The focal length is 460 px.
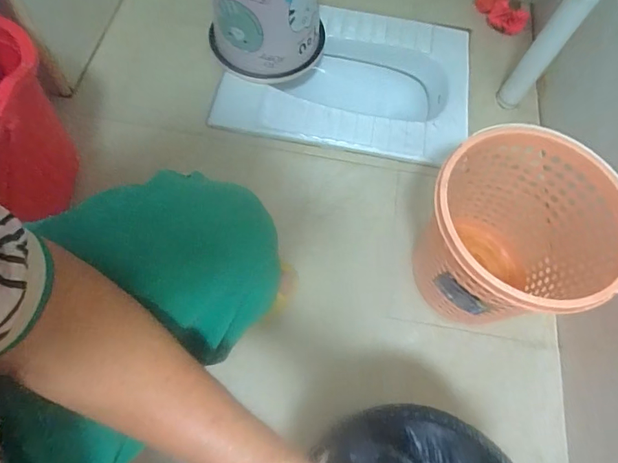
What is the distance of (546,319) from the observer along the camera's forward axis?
33.65 inches

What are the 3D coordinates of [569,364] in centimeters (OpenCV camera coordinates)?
(43.9, 22.2, 79.3)

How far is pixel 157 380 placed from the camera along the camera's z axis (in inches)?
11.59

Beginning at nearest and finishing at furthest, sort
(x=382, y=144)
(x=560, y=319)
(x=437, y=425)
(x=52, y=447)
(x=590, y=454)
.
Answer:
1. (x=52, y=447)
2. (x=437, y=425)
3. (x=590, y=454)
4. (x=560, y=319)
5. (x=382, y=144)

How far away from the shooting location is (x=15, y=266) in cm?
25.0

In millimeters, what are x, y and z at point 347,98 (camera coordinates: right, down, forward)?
(102, -358, 1201)

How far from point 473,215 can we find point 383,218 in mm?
164

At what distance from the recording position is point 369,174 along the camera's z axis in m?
0.94

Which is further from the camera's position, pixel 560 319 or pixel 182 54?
pixel 182 54

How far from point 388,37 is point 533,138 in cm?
57.2

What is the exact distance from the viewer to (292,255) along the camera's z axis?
2.725 feet

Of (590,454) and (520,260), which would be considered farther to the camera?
(520,260)

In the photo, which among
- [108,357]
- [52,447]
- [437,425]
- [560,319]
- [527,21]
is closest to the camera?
[108,357]

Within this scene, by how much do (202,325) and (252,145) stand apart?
2.127 feet

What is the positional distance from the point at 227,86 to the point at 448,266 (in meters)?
0.65

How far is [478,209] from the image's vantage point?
83.1 cm

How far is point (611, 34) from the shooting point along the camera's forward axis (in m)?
0.79

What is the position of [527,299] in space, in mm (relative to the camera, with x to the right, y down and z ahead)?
(261, 80, 557)

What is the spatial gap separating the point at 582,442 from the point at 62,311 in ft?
2.47

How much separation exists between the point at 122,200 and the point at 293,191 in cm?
57.6

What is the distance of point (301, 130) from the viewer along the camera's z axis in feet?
3.13

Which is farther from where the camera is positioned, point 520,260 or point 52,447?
point 520,260

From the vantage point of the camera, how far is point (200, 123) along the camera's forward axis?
3.193ft
